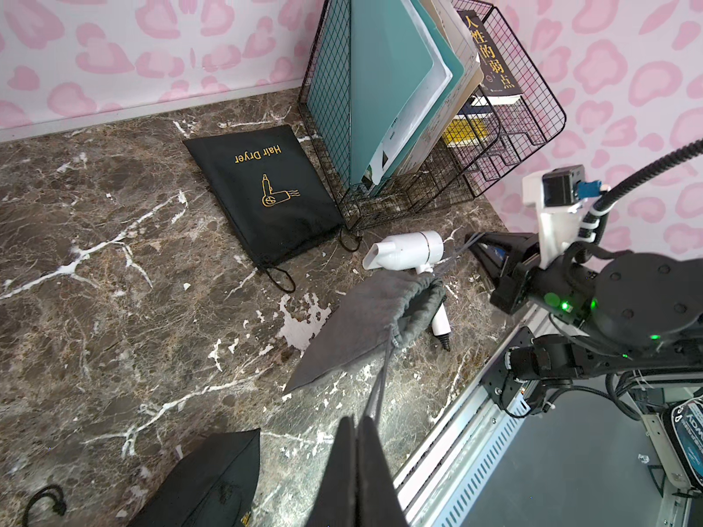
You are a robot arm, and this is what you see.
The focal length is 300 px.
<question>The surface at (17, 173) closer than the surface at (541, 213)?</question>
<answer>No</answer>
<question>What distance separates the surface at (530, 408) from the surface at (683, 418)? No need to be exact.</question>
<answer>Approx. 0.46 m</answer>
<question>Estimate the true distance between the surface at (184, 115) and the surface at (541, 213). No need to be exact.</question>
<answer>Approx. 0.59 m</answer>
